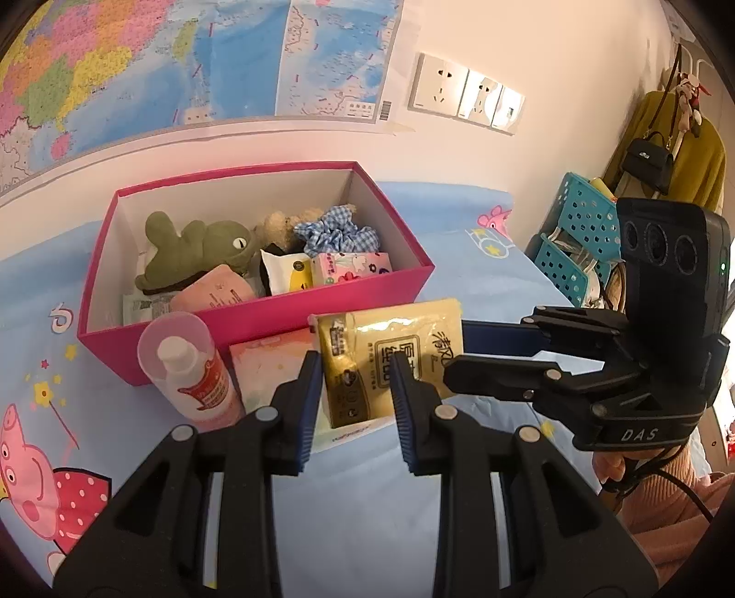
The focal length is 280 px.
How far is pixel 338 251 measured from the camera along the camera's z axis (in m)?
0.26

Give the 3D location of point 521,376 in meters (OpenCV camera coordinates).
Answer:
(0.069, 0.035, 0.101)

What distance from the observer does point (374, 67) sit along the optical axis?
10.24 inches

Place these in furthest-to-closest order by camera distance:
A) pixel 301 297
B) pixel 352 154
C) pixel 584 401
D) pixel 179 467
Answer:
1. pixel 352 154
2. pixel 301 297
3. pixel 584 401
4. pixel 179 467

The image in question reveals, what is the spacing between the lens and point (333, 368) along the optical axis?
112mm

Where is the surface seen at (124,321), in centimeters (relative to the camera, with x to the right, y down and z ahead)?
(-20.7, 2.6, 18.8)

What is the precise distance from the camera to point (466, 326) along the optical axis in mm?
141

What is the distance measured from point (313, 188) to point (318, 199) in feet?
0.06

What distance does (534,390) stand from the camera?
3.60 inches

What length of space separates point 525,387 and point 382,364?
0.06 m

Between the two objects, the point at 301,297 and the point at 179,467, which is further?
the point at 301,297

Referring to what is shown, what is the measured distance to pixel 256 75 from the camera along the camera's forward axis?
0.22 meters

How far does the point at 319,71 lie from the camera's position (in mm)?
244

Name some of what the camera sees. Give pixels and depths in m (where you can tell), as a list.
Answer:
- clear-capped bottle (193,373)
- green plush toy (193,248): 0.224 m
- gingham scrunchie (335,232): 0.267 m
- flat orange pack (266,363): 0.178 m
- pink cardboard box (367,294): 0.213 m

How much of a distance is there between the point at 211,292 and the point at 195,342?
4.68 inches

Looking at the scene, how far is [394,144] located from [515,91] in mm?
261

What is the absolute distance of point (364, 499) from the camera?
0.17 meters

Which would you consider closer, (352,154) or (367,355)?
(367,355)
